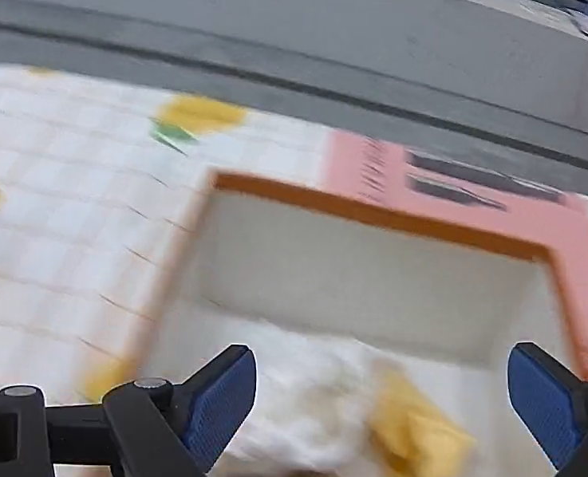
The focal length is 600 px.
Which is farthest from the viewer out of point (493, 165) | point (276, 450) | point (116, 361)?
point (493, 165)

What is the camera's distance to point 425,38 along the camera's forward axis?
5.329 feet

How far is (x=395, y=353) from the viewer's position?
1.312 feet

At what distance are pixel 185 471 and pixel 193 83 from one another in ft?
4.968

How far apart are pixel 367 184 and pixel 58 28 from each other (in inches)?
57.45

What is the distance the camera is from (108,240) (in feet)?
1.428

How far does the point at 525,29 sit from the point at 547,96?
22.9 cm

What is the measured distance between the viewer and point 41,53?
1.509 m

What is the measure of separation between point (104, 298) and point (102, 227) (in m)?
0.071

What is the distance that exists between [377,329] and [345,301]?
3.2 cm

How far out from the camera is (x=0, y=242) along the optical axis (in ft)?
1.351

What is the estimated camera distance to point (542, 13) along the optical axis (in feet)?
5.344

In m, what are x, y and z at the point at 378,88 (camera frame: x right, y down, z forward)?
(0.238, -0.432, 1.663)

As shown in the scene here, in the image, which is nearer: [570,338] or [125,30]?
[570,338]

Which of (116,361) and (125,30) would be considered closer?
(116,361)

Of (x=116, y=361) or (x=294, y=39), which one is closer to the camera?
(x=116, y=361)

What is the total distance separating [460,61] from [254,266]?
1.473 m

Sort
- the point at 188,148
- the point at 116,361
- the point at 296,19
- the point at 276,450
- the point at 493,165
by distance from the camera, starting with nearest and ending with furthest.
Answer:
the point at 276,450 < the point at 116,361 < the point at 188,148 < the point at 493,165 < the point at 296,19

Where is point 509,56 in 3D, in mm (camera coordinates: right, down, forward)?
(623, -537, 1608)

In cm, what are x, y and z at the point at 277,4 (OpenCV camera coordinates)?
(-6.2, -67.6, 163.8)

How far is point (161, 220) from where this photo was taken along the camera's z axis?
0.464m

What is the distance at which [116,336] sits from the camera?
37.3 centimetres

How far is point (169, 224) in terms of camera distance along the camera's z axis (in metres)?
0.462
